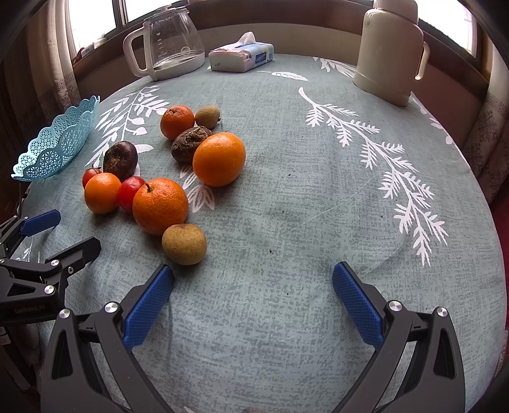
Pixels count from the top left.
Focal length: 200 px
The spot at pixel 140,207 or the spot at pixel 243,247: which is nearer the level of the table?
The spot at pixel 243,247.
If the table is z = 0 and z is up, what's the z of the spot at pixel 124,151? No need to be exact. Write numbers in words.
Two centimetres.
